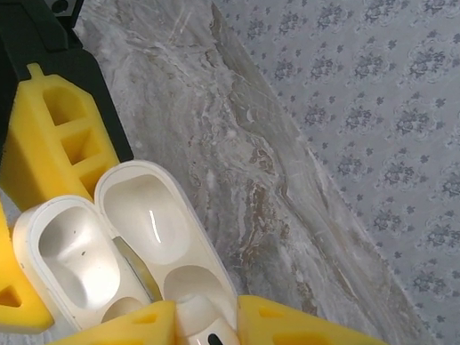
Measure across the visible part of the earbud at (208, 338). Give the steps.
Physical span ~ 1.5 cm
Edges: (177, 341), (237, 337)
Span in the image = sqrt((237 - 177)**2 + (341 - 337)**2) = 60 px
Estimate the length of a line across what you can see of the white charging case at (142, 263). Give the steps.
Physical span ~ 4.2 cm
Edges: (50, 310), (205, 232)
Span in the image = sqrt((205 - 50)**2 + (310 - 232)**2) = 174 px
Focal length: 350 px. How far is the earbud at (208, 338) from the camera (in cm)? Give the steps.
Depth = focal length * physical span / span in the image = 350 * 1.5 / 60 = 8.8 cm
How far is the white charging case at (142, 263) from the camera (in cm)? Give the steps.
Depth = focal length * physical span / span in the image = 350 * 4.2 / 174 = 8.4 cm
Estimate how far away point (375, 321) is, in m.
0.52
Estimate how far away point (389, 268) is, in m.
0.61
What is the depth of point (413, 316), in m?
0.56
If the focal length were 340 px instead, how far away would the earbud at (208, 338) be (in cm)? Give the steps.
Depth = focal length * physical span / span in the image = 340 * 1.5 / 60 = 8.5 cm
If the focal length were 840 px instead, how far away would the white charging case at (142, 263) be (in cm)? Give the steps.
Depth = focal length * physical span / span in the image = 840 * 4.2 / 174 = 20.3 cm
